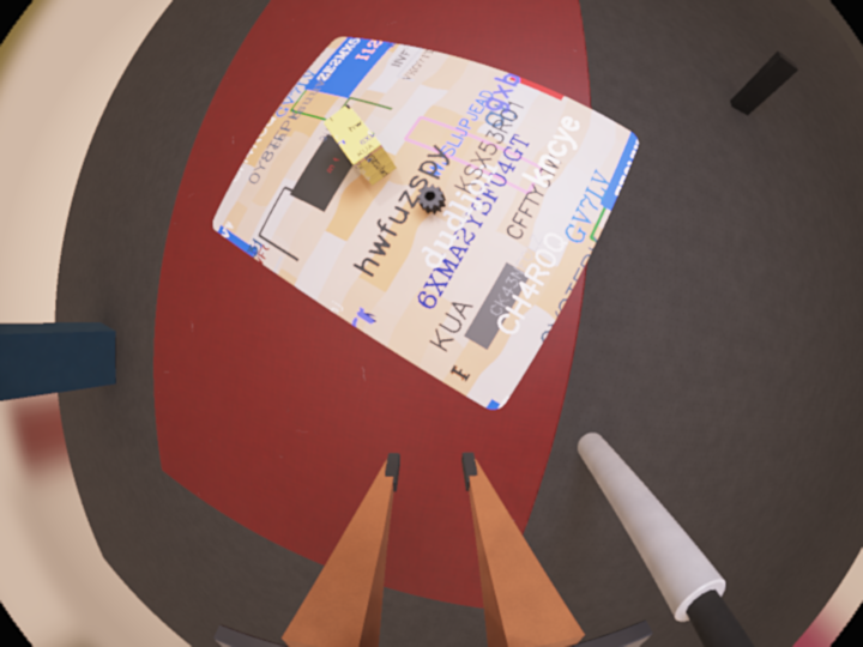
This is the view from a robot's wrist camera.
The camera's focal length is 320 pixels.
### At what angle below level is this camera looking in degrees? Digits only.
80

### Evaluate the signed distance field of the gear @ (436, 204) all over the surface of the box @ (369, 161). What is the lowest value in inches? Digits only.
2

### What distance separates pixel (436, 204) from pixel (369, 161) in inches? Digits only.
3

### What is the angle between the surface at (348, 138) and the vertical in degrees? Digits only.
90

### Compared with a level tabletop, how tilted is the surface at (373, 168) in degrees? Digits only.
90

